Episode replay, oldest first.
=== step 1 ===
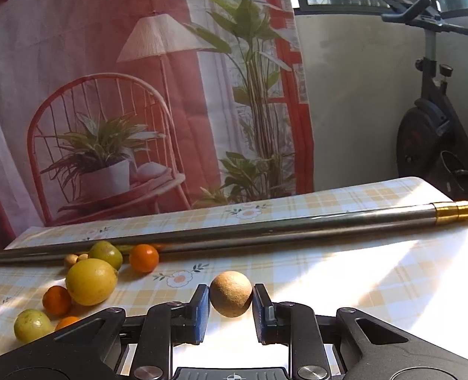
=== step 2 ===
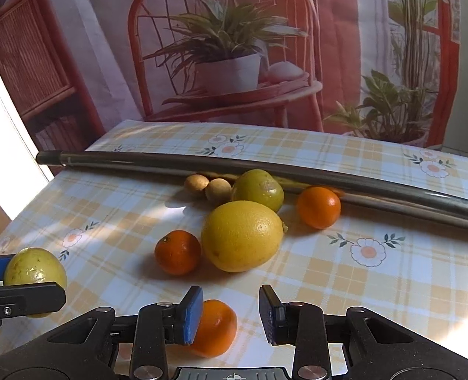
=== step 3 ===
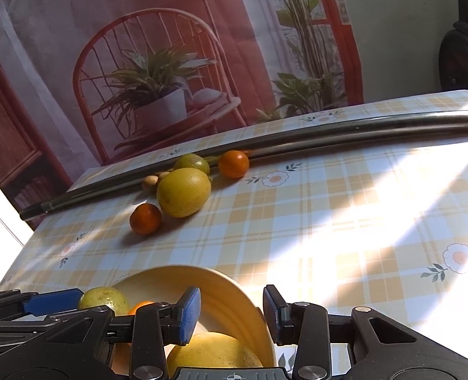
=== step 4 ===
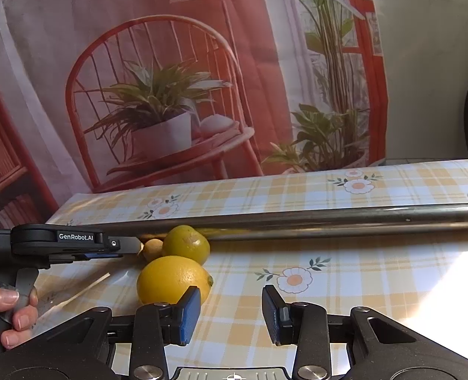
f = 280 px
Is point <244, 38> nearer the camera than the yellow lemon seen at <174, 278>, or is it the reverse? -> Looking at point <244, 38> and the yellow lemon seen at <174, 278>, the camera sits closer to the yellow lemon seen at <174, 278>.
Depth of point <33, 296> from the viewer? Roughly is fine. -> The scene depth at point <33, 296> is 0.19 meters.
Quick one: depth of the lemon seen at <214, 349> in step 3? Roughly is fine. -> The lemon seen at <214, 349> in step 3 is at a depth of 0.11 meters.
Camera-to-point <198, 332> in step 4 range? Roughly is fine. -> Looking through the camera, point <198, 332> in step 4 is about 0.21 meters away.
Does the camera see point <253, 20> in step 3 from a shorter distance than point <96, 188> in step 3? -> No.
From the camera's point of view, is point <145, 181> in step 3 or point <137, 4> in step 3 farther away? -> Of point <137, 4> in step 3 and point <145, 181> in step 3, the more remote from the camera is point <137, 4> in step 3.
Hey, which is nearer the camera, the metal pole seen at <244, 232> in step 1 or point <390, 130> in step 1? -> Comparing the metal pole seen at <244, 232> in step 1 and point <390, 130> in step 1, the smaller distance from the camera belongs to the metal pole seen at <244, 232> in step 1.
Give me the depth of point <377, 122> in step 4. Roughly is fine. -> As far as I can tell, point <377, 122> in step 4 is 0.82 meters from the camera.
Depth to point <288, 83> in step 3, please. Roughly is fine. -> In camera coordinates, point <288, 83> in step 3 has a depth of 0.83 meters.
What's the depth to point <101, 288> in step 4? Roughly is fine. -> Point <101, 288> in step 4 has a depth from the camera of 0.28 meters.
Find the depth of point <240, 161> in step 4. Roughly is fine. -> The z-distance from the camera to point <240, 161> in step 4 is 0.73 meters.
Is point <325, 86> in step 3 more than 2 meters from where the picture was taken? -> No.
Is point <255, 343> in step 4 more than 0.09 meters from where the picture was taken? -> Yes.
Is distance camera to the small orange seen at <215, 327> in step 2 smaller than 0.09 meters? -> No.
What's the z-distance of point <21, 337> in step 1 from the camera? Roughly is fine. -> Measured from the camera, point <21, 337> in step 1 is 0.20 meters away.
